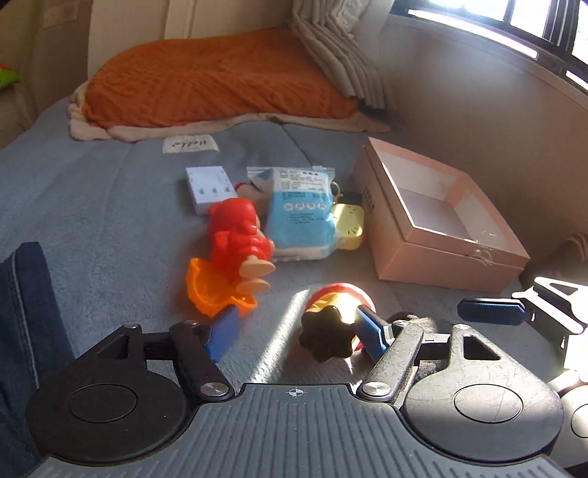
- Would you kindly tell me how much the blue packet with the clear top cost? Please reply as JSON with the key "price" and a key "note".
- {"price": null, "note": "I'm sorry, the price can't be told from the photo."}
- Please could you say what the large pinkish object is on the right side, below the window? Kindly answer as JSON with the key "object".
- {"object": "open box"}
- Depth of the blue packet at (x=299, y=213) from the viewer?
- 24.4 cm
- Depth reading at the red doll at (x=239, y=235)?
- 20.0 cm
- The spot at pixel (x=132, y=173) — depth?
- 30.4 cm
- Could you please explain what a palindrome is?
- A palindrome is a word or phrase that reads the same forwards and backwards, such as "level".
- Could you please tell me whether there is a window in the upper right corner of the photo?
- Yes, there is.
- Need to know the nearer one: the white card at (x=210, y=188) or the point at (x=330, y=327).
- the point at (x=330, y=327)
